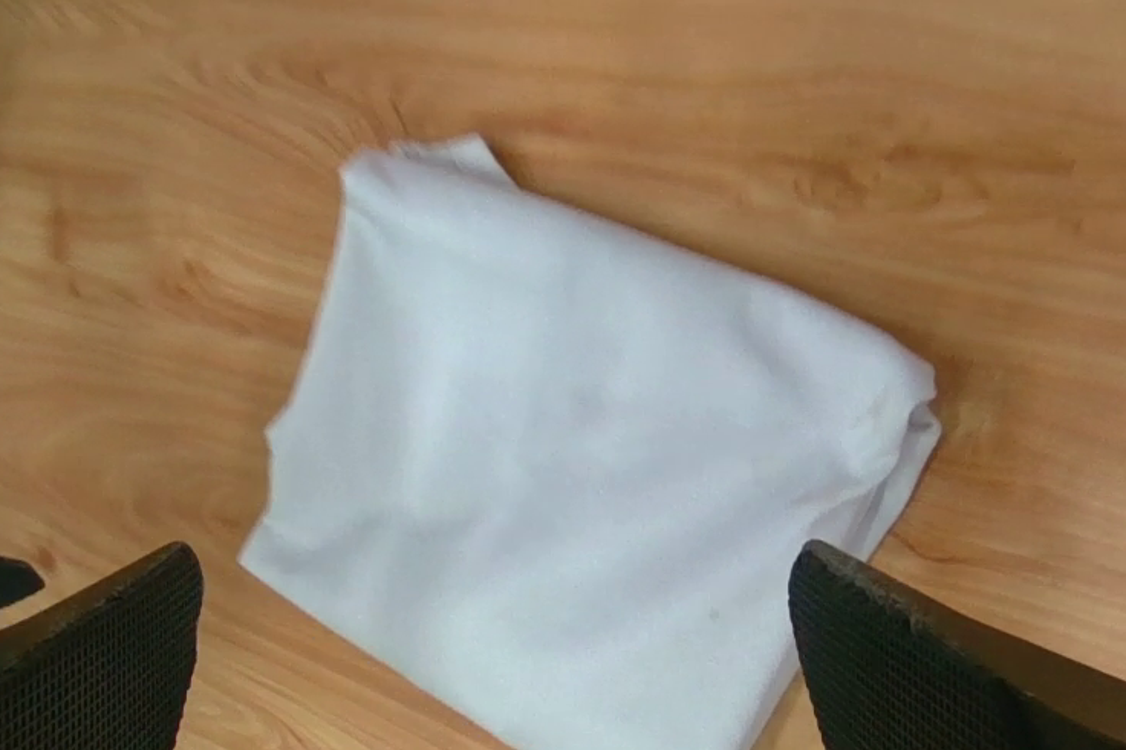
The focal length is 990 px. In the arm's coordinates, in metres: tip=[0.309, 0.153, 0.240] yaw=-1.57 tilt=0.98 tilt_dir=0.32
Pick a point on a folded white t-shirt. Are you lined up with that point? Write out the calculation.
Folded white t-shirt: pixel (586, 499)
Where the gripper would land if lowered vertically: (762, 500)
Gap right in the picture: about -0.062 m
Gap up in the picture: about 0.000 m
Picture right, in the arm's axes = (cos(yaw), sin(yaw)) = (cos(-1.57), sin(-1.57)) = (0.001, -1.000)
Picture up, in the arm's axes = (-sin(yaw), cos(yaw)) = (1.000, 0.001)
Move = gap right * picture right + gap up * picture up = -0.062 * (0.001, -1.000) + 0.000 * (1.000, 0.001) = (0.000, 0.062) m
Goal = tip + move = (0.309, 0.153) + (0.000, 0.062) = (0.309, 0.215) m
Distance to move = sqrt(0.000^2 + 0.062^2) = 0.062 m
Lined up (within 0.02 m)? 0.062 >= 0.02, so no
